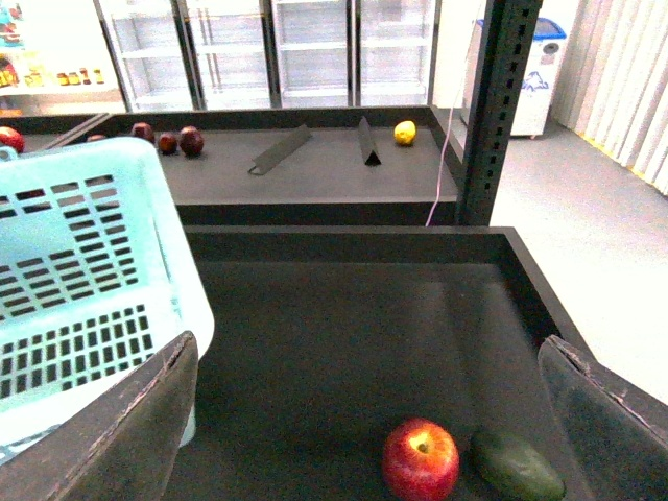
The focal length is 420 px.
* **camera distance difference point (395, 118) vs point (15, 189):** 112.1 cm
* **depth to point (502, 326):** 66.8 cm
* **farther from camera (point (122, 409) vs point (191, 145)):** Point (191, 145)
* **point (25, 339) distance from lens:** 46.2 cm
